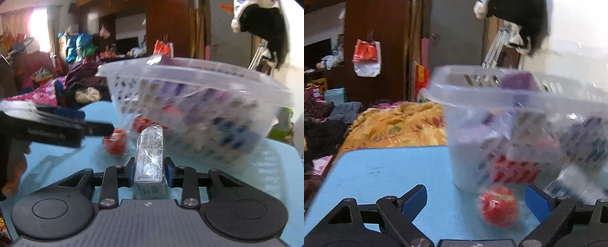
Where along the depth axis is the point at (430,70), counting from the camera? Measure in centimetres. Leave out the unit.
256.1
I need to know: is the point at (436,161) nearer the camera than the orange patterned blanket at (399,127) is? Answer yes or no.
Yes
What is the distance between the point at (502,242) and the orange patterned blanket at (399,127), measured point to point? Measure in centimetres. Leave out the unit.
93.5
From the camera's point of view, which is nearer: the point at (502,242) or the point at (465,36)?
point at (502,242)
